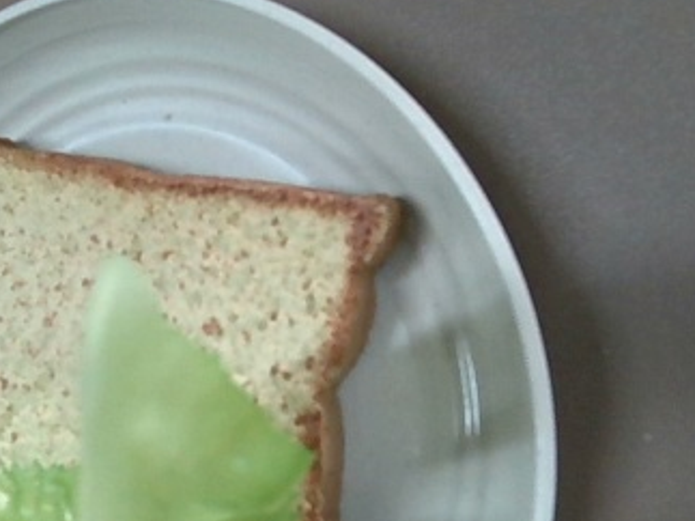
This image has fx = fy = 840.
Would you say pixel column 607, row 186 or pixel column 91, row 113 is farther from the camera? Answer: pixel column 91, row 113
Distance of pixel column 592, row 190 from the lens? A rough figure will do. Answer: 18 cm
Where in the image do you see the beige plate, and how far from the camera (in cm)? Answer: column 480, row 407, 17 cm
